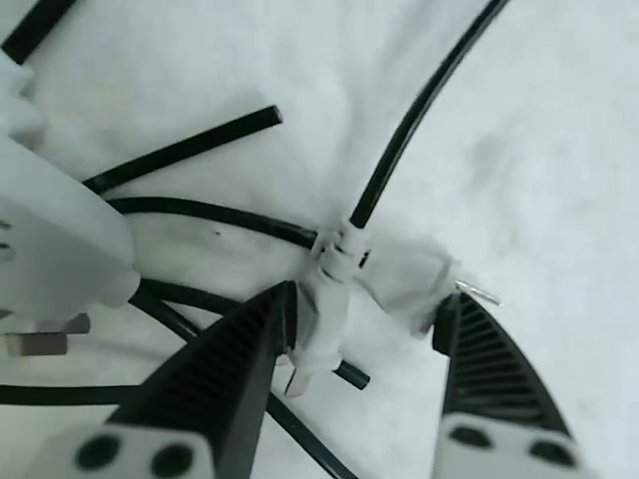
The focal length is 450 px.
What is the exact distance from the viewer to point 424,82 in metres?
0.10

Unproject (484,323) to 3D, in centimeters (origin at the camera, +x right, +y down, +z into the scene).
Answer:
(3.7, 2.0, 10.7)

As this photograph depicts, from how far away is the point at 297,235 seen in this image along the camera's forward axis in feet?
0.38

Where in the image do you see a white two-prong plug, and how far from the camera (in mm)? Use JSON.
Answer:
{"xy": [328, 300], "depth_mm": 117}

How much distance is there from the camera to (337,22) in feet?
0.31

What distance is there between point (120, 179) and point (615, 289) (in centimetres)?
13.0

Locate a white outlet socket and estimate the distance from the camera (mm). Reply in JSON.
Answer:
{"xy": [50, 240], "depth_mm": 88}

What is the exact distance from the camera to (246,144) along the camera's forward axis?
4.19 inches

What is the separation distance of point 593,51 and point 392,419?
0.11m

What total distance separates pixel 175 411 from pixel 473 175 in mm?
83

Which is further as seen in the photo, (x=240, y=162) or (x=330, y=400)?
(x=330, y=400)

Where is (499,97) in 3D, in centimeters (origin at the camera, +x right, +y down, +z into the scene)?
(3.8, -3.2, 10.1)

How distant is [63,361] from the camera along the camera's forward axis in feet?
0.44

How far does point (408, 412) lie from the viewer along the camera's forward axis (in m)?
0.14

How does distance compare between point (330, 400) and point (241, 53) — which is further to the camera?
point (330, 400)

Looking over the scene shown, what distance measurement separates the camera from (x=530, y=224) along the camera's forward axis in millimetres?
113

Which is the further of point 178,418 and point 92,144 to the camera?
point 92,144

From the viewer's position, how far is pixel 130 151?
0.11 metres

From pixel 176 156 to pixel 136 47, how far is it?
0.02 m
